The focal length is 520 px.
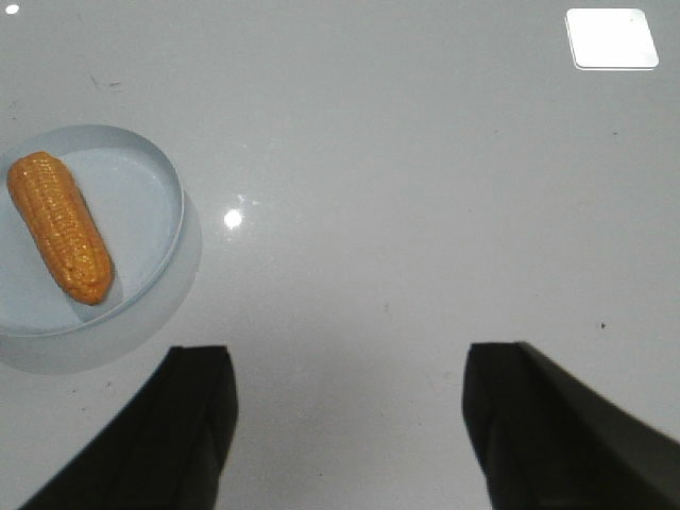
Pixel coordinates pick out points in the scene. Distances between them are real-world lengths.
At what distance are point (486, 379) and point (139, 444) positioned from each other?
61 mm

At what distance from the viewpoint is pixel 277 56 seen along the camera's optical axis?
49.9 centimetres

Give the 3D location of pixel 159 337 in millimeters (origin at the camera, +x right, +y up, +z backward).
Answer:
(-127, -68, -377)

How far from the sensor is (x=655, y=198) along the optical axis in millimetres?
415

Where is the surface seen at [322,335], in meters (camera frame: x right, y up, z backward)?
(-0.010, -0.066, -0.373)

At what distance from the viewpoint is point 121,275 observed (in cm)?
39.9

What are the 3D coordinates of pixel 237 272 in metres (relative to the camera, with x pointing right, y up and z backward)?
(-0.075, -0.023, -0.398)

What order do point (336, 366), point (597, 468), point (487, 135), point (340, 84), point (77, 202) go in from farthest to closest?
point (340, 84) → point (487, 135) → point (77, 202) → point (336, 366) → point (597, 468)

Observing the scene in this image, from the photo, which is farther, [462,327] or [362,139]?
[362,139]

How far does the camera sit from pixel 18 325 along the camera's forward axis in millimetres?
382

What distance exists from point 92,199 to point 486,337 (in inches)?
12.88

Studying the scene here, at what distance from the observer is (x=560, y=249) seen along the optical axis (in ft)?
1.30

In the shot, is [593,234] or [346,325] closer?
[346,325]

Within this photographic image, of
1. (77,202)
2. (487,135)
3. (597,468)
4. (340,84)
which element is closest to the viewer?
(597,468)

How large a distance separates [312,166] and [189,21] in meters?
0.22

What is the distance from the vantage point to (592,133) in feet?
1.46

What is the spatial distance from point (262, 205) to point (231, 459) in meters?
0.19

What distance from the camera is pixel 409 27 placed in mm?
511

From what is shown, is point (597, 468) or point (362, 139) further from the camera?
point (362, 139)

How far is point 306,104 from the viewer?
47.1cm

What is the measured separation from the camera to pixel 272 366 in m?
0.36

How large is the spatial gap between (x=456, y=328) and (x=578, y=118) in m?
0.22

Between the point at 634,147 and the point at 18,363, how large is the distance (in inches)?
19.83
